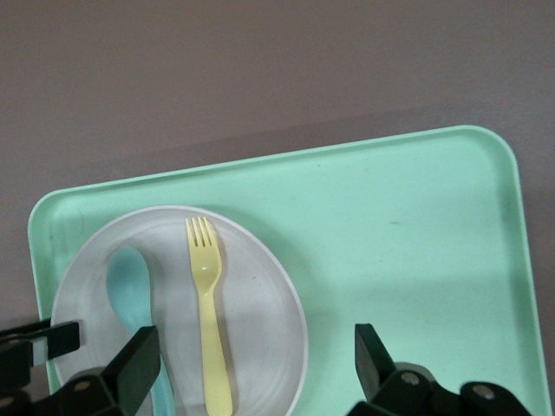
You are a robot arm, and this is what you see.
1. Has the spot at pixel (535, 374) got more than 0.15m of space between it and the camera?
Yes.
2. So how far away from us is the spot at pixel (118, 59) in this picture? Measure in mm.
279mm.
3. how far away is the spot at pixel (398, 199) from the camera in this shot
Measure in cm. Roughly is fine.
25cm.
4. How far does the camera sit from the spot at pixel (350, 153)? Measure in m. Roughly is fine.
0.25m.
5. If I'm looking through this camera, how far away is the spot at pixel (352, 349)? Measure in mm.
256mm.
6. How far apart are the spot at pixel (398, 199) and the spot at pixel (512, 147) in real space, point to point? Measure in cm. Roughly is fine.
9cm.
